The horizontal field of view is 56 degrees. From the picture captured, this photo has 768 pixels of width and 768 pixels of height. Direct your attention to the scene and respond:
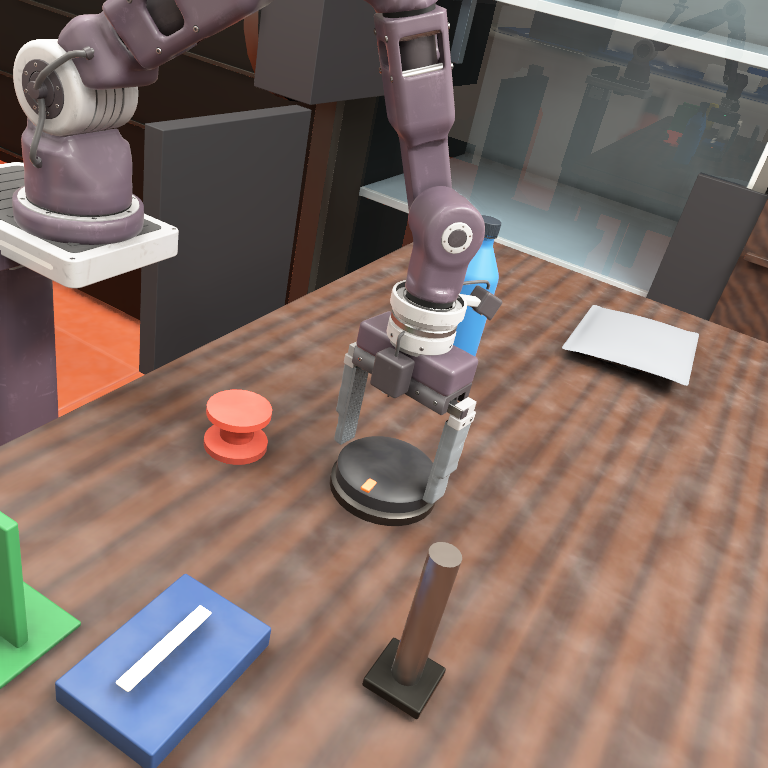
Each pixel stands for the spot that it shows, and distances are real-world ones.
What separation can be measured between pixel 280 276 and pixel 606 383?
855 mm

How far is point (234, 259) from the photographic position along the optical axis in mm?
1486

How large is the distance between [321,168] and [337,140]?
83 mm

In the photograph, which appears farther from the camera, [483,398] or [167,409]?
[483,398]

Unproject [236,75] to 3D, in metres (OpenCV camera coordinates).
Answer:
(-0.398, -0.833, 1.957)

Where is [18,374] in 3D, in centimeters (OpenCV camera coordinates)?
(-45.3, -1.2, 89.9)

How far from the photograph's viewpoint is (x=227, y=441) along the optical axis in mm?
768

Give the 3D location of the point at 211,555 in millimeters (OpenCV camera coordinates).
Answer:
(-155, 154, 651)

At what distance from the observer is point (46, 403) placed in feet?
3.147

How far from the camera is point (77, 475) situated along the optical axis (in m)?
0.703

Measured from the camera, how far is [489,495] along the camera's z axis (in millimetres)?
804

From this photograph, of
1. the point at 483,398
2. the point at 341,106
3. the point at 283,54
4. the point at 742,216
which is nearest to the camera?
the point at 483,398

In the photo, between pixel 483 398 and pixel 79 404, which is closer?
pixel 483 398

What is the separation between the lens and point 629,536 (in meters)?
0.791

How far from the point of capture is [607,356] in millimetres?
1107

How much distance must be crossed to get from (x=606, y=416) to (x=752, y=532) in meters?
0.238

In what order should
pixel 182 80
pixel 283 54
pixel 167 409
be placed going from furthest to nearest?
pixel 182 80 > pixel 283 54 > pixel 167 409

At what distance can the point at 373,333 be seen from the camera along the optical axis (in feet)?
2.250

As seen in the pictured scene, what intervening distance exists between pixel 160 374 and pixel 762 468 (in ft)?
2.594

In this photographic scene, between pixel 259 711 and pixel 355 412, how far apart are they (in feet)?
1.064

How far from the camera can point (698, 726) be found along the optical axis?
599mm

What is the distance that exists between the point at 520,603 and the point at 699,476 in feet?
1.238

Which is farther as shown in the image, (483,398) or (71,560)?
(483,398)
